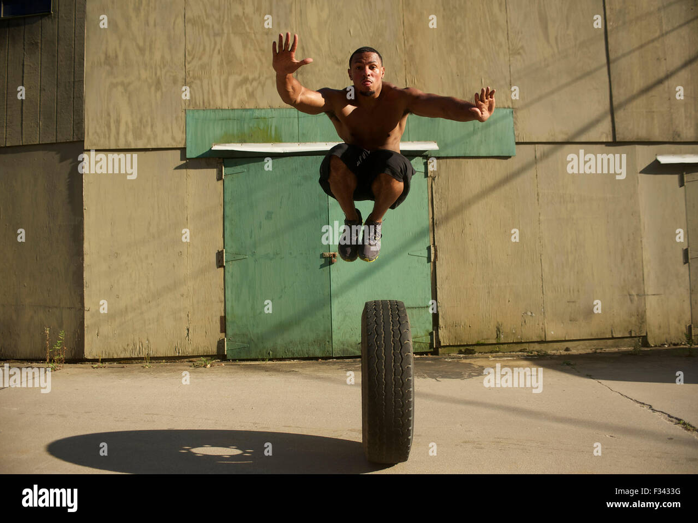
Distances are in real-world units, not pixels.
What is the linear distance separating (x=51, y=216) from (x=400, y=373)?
610 centimetres

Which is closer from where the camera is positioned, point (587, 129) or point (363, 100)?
point (363, 100)

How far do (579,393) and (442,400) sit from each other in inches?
52.3

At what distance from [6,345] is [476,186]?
265 inches

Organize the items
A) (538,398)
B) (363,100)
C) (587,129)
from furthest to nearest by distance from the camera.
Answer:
1. (587,129)
2. (538,398)
3. (363,100)

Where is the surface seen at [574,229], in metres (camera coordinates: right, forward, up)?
(3.15, 7.22, 0.45)

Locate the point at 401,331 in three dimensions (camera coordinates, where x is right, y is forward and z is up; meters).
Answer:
(0.30, 2.92, -0.40)

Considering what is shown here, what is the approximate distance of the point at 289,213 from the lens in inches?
272

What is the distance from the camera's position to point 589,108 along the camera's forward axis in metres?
7.31

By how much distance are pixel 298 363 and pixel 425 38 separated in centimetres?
472

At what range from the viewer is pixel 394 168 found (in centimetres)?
318

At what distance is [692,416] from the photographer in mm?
3981

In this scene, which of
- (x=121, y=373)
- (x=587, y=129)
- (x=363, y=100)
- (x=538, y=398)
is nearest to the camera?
(x=363, y=100)

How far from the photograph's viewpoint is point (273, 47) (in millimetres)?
2820

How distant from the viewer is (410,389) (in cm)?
281

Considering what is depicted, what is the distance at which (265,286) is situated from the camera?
6833 mm

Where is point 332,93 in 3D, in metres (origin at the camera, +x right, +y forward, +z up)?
(-0.10, 3.27, 1.06)

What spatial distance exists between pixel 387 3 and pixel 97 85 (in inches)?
160

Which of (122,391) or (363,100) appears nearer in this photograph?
(363,100)

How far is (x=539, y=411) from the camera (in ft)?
13.9

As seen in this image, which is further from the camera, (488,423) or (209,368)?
(209,368)

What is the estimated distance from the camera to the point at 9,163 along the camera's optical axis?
23.5ft

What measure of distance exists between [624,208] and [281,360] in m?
5.23
